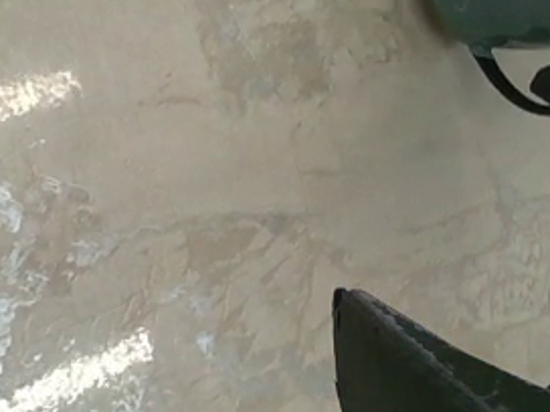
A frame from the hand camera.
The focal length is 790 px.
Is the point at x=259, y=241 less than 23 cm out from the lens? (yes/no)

no

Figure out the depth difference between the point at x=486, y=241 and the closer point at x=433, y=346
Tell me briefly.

Roughly 37.0 cm.

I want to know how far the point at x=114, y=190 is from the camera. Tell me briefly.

Approximately 34.3 cm.

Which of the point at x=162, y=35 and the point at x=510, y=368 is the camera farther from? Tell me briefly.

The point at x=510, y=368, it's more distant.

